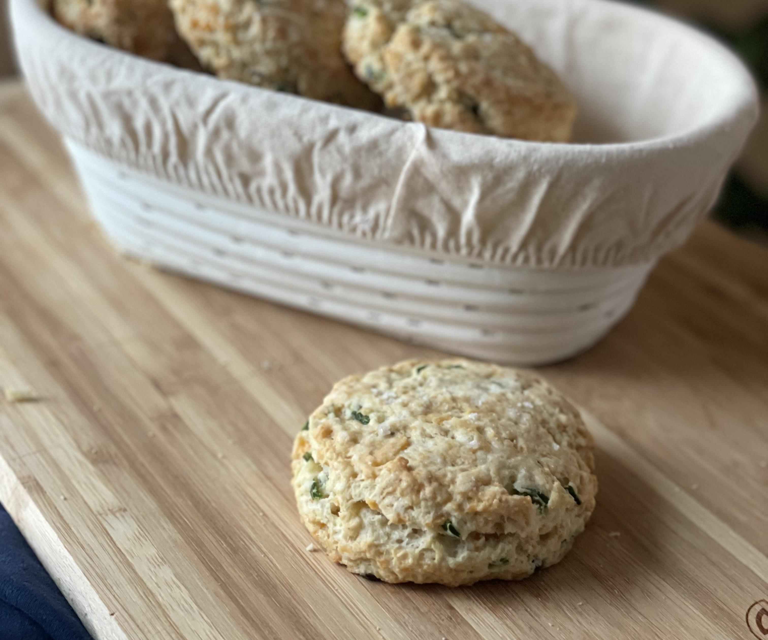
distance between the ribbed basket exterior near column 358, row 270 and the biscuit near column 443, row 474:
9.4 centimeters.
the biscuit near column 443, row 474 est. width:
7.8 centimeters.
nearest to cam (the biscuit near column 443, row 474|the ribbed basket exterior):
The biscuit.
